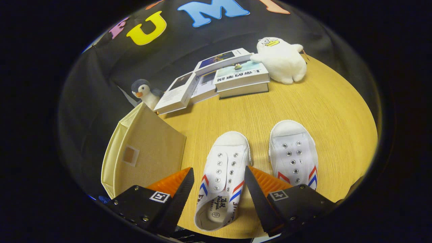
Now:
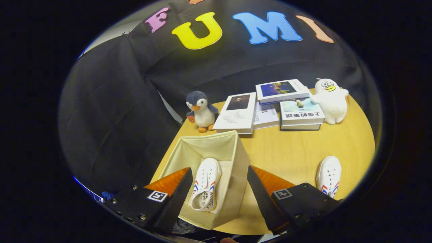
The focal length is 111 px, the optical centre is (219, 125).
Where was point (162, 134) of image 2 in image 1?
hidden
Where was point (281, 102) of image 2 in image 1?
[218, 70]
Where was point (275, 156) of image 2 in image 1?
[209, 128]
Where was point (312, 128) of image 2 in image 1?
[258, 90]
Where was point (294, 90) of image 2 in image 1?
[233, 56]
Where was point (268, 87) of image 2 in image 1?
[209, 60]
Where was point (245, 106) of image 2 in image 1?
[184, 83]
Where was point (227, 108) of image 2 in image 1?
[170, 89]
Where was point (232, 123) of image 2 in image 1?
[168, 100]
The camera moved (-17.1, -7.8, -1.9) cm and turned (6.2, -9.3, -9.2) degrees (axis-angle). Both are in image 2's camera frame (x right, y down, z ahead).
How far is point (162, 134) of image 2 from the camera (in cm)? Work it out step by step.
Same point in image 1: hidden, so can't triangulate
Depth ≈ 94.8 cm
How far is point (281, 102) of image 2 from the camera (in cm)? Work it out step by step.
Same point in image 1: (218, 70)
Lens distortion: too large to triangulate
Depth ≈ 41.2 cm
